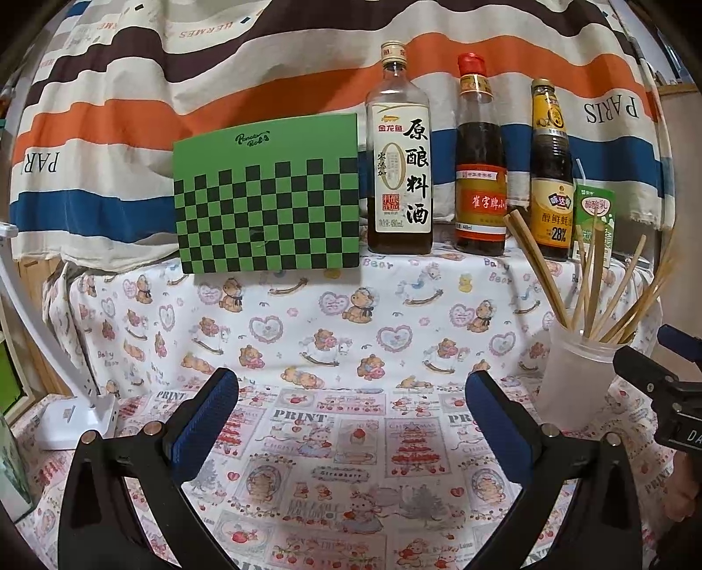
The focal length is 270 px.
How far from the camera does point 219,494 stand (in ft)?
0.472

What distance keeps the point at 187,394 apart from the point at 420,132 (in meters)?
0.388

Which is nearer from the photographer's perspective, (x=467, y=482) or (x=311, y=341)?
(x=467, y=482)

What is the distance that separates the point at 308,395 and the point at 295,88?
368 mm

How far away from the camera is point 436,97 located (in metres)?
0.241

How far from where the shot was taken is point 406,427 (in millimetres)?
227

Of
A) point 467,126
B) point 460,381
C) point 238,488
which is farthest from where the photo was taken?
point 460,381

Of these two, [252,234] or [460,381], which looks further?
[460,381]

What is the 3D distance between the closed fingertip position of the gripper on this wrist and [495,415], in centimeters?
7.5

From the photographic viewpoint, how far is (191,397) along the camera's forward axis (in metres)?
0.258

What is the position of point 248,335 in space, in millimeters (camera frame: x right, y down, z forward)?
(-107, 45, 269)

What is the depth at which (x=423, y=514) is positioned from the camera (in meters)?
0.135

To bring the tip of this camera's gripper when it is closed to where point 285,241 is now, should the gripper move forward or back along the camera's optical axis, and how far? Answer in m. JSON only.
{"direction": "forward", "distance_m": 0.088}

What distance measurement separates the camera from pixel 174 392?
0.267m

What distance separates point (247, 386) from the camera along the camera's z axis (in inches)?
11.26

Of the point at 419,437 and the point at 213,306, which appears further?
the point at 213,306

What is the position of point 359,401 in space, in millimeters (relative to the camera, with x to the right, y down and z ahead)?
(10, 115, 269)

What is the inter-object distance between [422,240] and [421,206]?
36mm

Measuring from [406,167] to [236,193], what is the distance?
0.535ft

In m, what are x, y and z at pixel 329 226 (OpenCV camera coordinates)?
(-0.016, -0.054, 0.215)

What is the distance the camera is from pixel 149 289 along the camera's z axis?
25.7 cm

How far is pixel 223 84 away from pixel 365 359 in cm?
35.9

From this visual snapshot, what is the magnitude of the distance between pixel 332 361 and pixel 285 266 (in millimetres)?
116

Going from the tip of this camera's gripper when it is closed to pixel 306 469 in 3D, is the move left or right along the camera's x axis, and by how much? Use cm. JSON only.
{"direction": "left", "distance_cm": 3.4}

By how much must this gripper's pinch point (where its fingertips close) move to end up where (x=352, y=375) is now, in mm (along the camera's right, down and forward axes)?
(4, 56, 156)

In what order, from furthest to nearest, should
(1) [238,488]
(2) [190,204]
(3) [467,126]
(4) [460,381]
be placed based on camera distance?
(4) [460,381]
(3) [467,126]
(2) [190,204]
(1) [238,488]

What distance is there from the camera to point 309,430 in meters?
0.226
